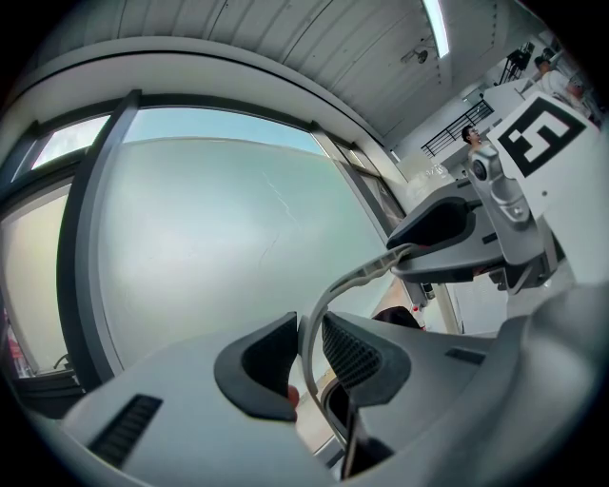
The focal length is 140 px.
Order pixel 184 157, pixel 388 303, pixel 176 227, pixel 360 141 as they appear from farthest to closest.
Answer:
pixel 360 141 → pixel 388 303 → pixel 184 157 → pixel 176 227

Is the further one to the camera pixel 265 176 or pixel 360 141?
pixel 360 141

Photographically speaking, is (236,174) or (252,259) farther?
(236,174)

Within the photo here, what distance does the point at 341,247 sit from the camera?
801 mm

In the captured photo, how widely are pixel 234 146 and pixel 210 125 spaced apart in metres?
0.270

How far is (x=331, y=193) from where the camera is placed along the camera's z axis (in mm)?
1003

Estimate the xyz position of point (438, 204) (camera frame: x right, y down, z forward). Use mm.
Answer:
(137, -40, 115)

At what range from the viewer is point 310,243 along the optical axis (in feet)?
2.249

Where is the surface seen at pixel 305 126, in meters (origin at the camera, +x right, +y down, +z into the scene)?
(0.004, -1.279, 1.342)

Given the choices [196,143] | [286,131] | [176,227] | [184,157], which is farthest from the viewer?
[286,131]

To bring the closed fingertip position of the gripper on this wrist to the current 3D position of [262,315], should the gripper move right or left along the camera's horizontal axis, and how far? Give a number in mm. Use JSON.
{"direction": "left", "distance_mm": 151}

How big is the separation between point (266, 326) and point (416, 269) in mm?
126

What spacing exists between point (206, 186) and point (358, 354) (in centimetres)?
68.1

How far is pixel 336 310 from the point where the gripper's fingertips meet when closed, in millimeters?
566

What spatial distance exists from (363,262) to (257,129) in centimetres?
120.8

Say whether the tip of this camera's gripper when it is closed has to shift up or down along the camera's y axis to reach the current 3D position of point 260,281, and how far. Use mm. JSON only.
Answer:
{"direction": "down", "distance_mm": 82}

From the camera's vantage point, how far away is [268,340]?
68 millimetres

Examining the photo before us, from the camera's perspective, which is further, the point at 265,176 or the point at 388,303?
the point at 388,303

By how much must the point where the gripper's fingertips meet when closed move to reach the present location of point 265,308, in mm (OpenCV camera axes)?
(-144, 170, 339)

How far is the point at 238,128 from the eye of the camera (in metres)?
0.773

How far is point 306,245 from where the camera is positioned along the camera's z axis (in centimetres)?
66.6

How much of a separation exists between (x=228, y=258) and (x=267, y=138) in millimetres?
936

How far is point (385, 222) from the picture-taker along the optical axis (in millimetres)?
1150

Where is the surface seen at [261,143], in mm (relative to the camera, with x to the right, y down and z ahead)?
(-292, -655, 817)

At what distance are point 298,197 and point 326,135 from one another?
1.056 m

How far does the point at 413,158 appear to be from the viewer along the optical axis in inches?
58.68

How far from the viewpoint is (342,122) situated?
1.524 meters
